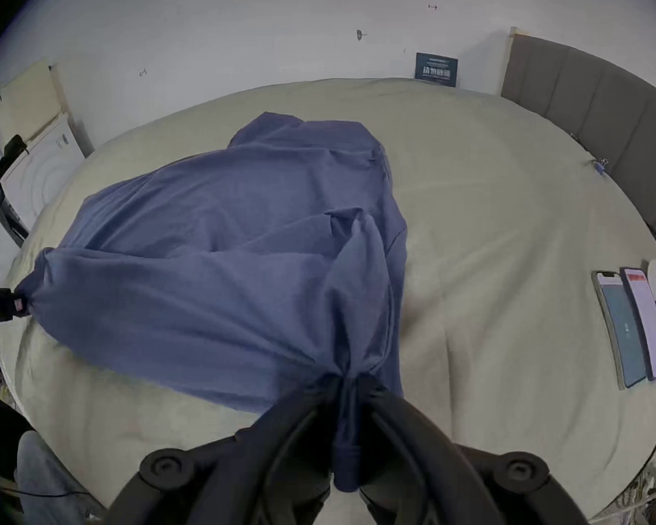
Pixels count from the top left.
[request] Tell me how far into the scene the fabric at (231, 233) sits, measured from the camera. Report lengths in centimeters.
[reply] 21.8 cm.
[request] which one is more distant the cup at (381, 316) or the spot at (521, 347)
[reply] No cup visible.
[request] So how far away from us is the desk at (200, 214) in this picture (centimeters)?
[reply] Not found.
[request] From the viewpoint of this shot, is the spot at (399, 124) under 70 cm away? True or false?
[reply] True.
